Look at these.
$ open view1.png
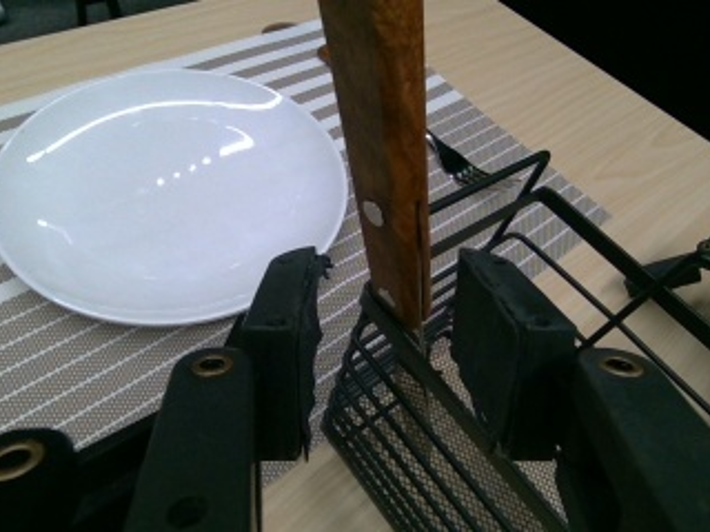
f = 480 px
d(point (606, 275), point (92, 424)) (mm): 308
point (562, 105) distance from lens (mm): 420
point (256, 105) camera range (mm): 335
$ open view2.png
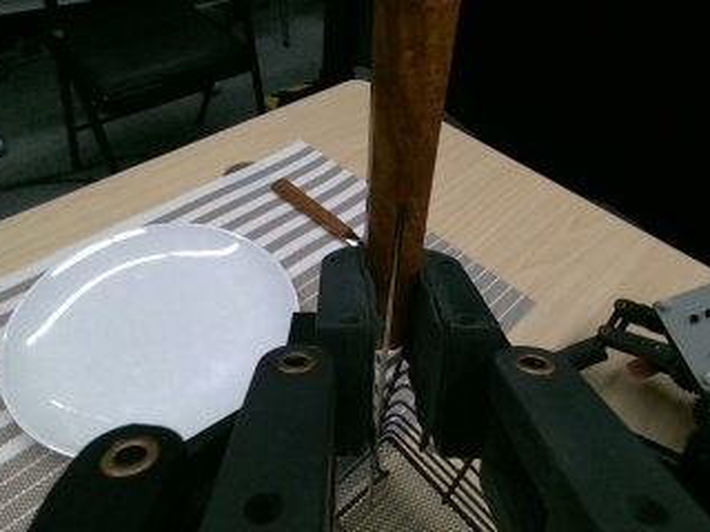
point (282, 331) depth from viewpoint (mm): 347
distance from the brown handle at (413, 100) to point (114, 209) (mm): 432
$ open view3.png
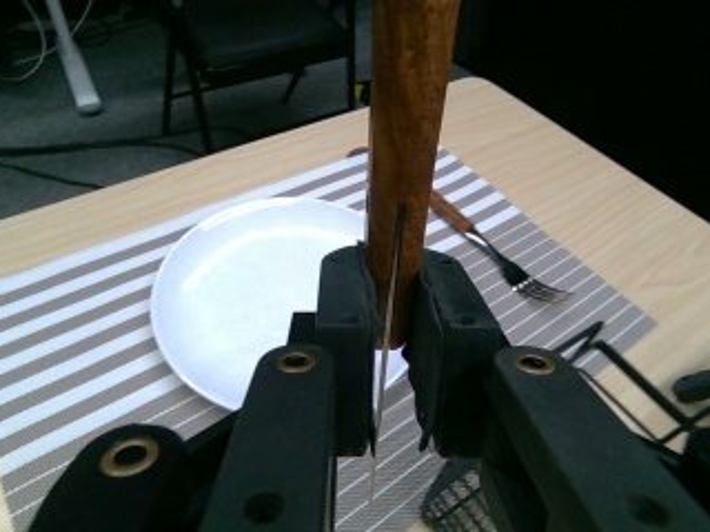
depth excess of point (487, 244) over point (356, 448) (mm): 347
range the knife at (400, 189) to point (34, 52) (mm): 2240
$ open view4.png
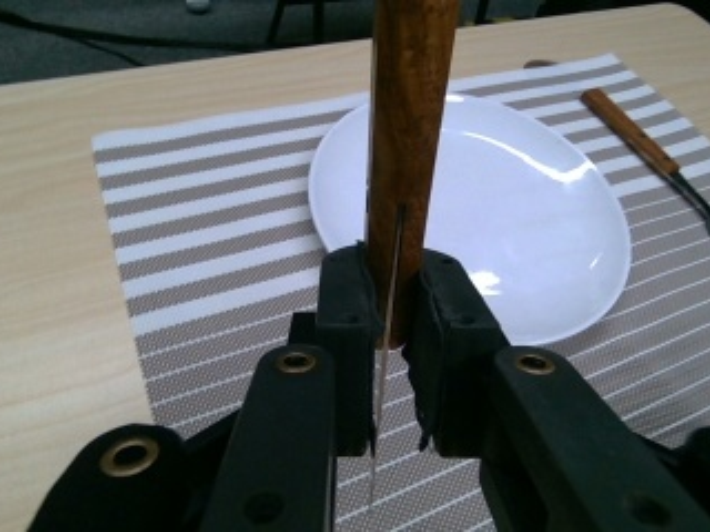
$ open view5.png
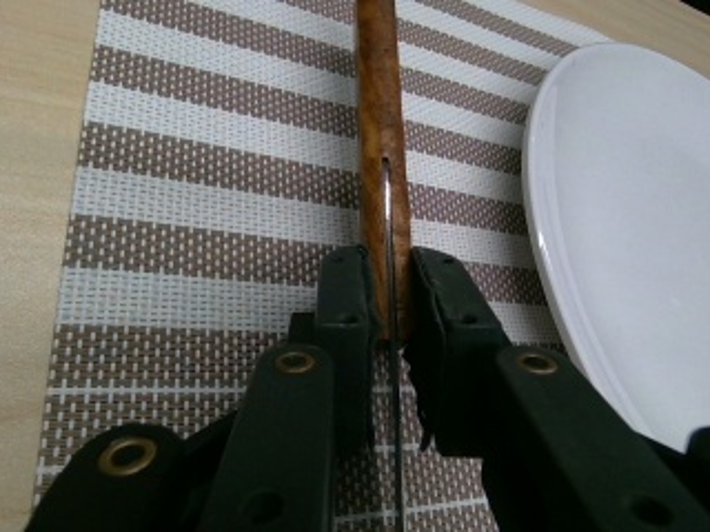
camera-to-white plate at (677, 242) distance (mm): 177
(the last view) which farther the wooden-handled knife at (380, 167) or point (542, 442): wooden-handled knife at (380, 167)
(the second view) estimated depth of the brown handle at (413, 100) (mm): 74
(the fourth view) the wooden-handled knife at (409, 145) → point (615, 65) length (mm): 463
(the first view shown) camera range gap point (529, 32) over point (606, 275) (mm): 168
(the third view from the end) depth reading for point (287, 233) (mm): 408
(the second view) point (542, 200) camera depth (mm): 495
